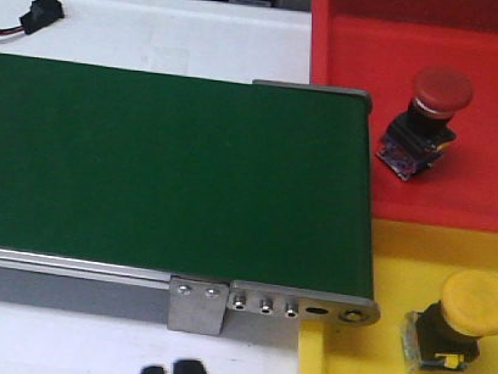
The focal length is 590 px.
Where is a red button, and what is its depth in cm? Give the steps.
Pixel: (442, 89)
Opposite edges: (414, 90), (473, 90)
Apparent span = 473 - 414 = 59 px
True span ~ 3.6 cm
Distance = focal length * true span / apparent span = 590 * 3.6 / 59 = 36.0 cm
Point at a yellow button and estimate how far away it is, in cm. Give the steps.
Pixel: (477, 302)
Opposite edges: (478, 271), (478, 336)
Apparent span = 336 - 271 = 65 px
True span ~ 3.6 cm
Distance = focal length * true span / apparent span = 590 * 3.6 / 65 = 32.7 cm
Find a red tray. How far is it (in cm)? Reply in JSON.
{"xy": [382, 26], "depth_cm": 53.4}
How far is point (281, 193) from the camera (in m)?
0.354
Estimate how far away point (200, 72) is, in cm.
50.6
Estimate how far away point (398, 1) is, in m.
0.522
